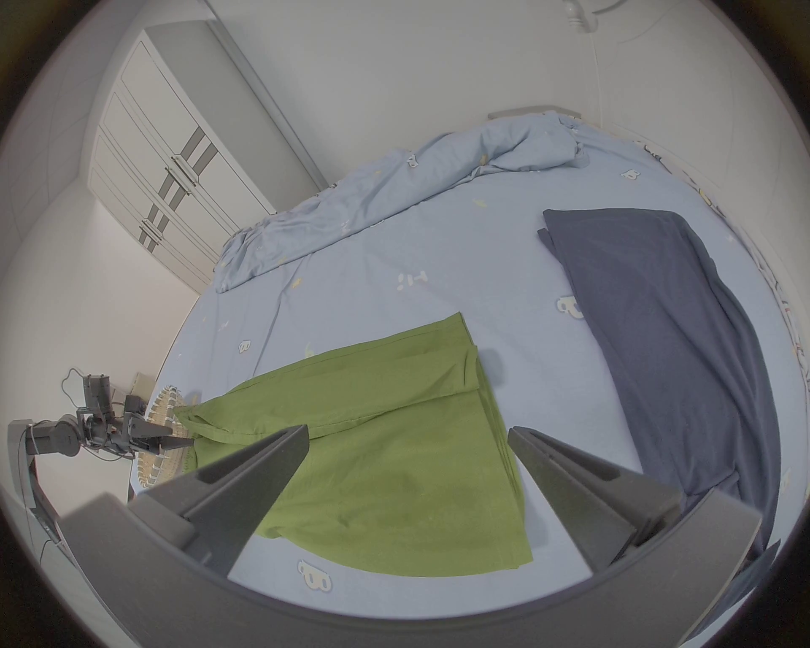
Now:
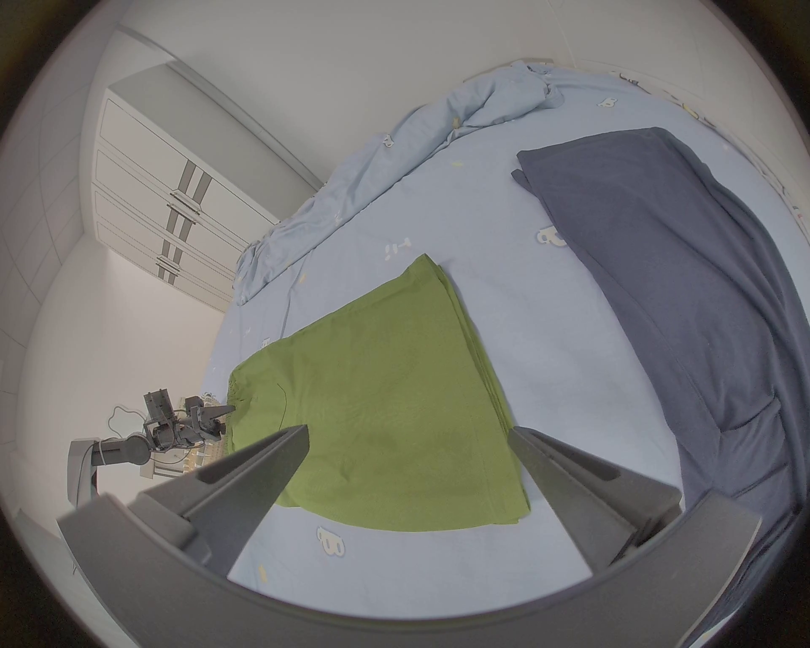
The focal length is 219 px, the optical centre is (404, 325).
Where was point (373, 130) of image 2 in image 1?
[389, 141]
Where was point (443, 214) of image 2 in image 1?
[464, 256]
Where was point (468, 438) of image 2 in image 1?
[478, 494]
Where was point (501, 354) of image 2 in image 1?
[515, 416]
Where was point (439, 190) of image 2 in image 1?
[460, 227]
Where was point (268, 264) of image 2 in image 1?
[259, 256]
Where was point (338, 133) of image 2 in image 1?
[354, 137]
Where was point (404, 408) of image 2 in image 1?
[413, 457]
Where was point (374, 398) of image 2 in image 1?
[379, 442]
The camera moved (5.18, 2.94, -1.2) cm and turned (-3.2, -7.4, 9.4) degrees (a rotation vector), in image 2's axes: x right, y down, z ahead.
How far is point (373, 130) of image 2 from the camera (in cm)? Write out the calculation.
Match in image 1: (389, 141)
Lens distortion: too large to triangulate
Estimated depth: about 107.1 cm
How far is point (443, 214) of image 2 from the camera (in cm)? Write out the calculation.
Match in image 1: (464, 256)
Lens distortion: small
Without the rotation = (464, 256) rotated by (3.2, 7.4, -9.4) degrees = (483, 227)
Parallax in x = 483 - 443 = 40 px
Pixels from centre = 483 - 404 = 79 px
Depth = (focal length * move right - pixels from centre * move ahead) / parallax = (219 * 5.18 - 79 * (-1.2)) / 40 = (1134.42 - (-94.8)) / 40 = 1229.22 / 40 = 30.7 cm
